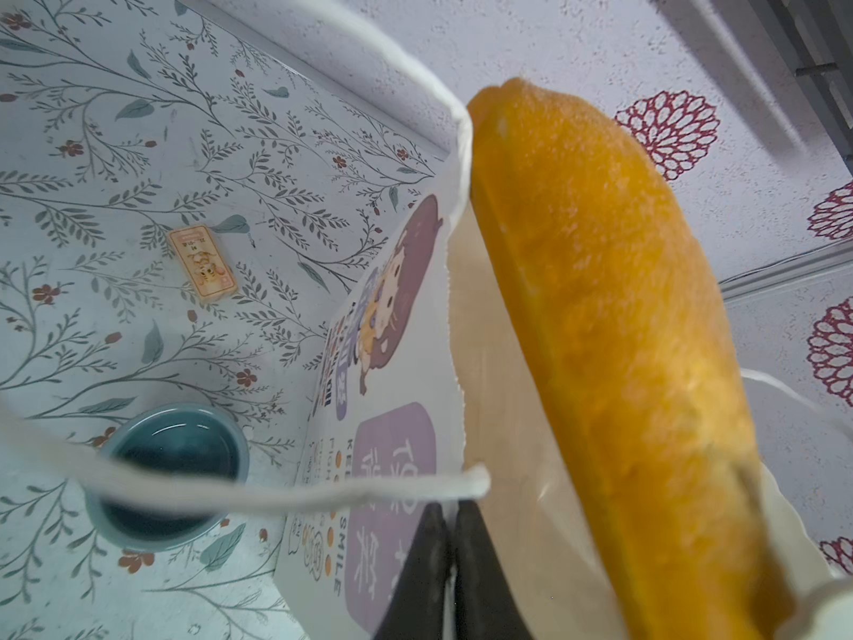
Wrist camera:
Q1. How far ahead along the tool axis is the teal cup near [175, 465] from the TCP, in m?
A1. Roughly 0.127 metres ahead of the tips.

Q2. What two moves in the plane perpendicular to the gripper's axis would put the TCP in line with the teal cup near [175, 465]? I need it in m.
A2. Aligning the claw with the teal cup near [175, 465] in the end effector's frame takes 0.199 metres left and 0.117 metres down.

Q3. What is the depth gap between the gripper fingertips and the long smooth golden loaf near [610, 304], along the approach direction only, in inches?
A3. Roughly 1.0 inches ahead of the tips.

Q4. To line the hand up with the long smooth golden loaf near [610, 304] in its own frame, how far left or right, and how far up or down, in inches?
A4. The in-plane displacement from the gripper axis to the long smooth golden loaf near [610, 304] amounts to 1.7 inches right and 1.9 inches up.

